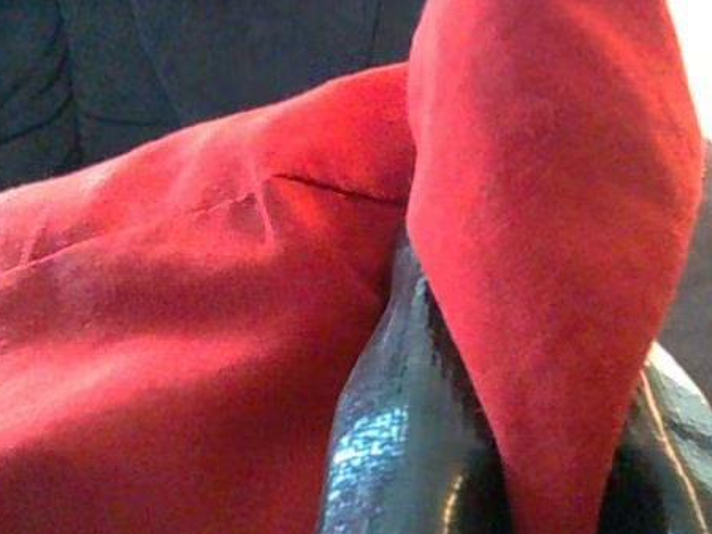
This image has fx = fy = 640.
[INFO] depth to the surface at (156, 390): 8.5 centimetres
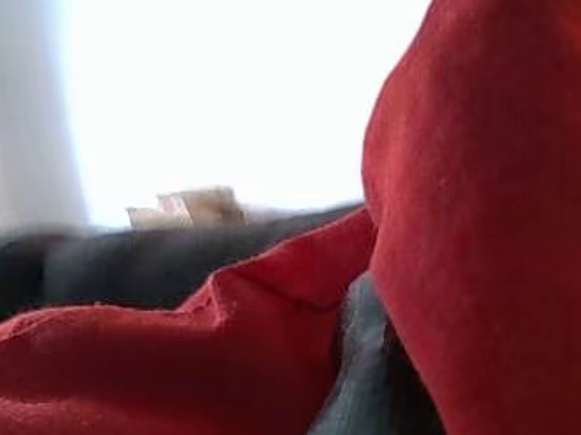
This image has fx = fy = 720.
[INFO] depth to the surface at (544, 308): 5.3 centimetres
